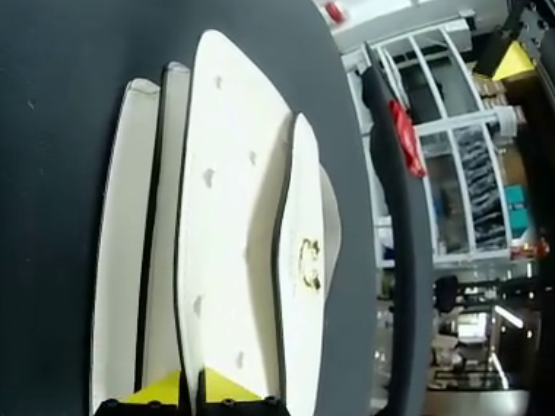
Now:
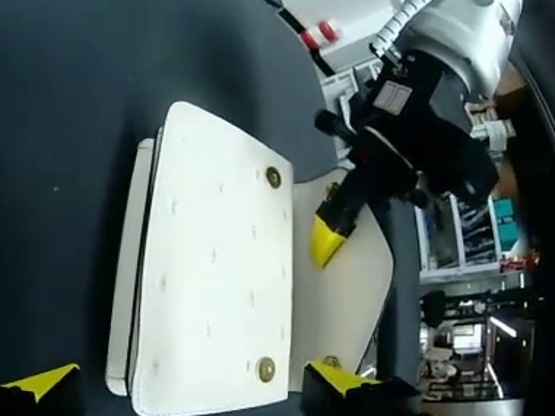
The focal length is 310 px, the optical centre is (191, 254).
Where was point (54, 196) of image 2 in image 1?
[31, 130]
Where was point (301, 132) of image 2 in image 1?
[323, 100]
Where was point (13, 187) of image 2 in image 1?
out of view
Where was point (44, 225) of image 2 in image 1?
[15, 167]
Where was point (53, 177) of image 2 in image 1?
[31, 107]
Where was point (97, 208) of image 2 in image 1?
[89, 147]
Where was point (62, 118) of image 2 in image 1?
[48, 42]
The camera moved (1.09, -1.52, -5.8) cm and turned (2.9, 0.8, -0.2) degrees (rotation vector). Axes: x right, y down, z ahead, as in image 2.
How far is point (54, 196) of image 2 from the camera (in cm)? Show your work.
In image 1: (31, 130)
Lens distortion: too large to triangulate
Estimated depth ~ 18.6 cm
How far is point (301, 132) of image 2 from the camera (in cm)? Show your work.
In image 1: (323, 100)
Lens distortion: too large to triangulate
Estimated depth ~ 45.2 cm
